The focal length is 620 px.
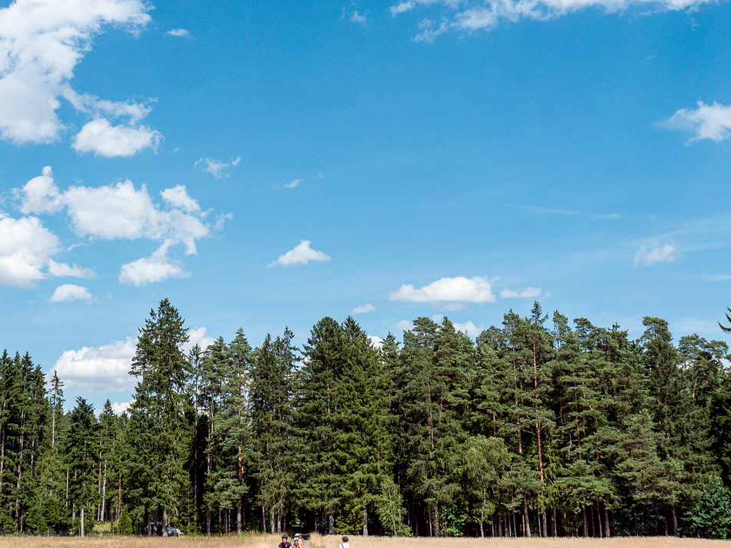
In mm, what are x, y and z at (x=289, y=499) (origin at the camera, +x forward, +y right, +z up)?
(64487, -7951, -23202)

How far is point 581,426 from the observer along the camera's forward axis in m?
62.2

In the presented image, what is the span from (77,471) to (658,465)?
6377 cm

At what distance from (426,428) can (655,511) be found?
924 inches

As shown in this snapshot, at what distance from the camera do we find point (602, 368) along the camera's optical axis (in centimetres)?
6491

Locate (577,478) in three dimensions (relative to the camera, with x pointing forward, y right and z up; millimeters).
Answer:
(57631, 18554, -18145)

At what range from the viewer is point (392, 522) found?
56.1m

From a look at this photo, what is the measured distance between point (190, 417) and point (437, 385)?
27500 millimetres

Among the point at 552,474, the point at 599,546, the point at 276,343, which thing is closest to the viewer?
the point at 599,546

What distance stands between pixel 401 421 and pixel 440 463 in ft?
24.7

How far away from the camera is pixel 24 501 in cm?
6948

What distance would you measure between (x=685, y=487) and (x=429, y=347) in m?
26.4

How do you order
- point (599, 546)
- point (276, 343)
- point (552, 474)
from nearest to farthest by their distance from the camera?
point (599, 546) < point (552, 474) < point (276, 343)

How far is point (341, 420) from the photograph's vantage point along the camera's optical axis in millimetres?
58602

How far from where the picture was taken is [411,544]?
40549mm

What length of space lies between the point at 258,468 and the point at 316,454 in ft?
23.6

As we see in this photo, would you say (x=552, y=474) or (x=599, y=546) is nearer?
(x=599, y=546)

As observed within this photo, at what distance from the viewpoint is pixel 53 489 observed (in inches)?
2931

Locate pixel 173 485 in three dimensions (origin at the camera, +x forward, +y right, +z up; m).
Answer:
(60.88, -19.05, -20.98)

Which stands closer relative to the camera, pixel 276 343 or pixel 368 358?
pixel 368 358

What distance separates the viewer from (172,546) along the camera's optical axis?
135ft

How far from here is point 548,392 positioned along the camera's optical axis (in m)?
64.5
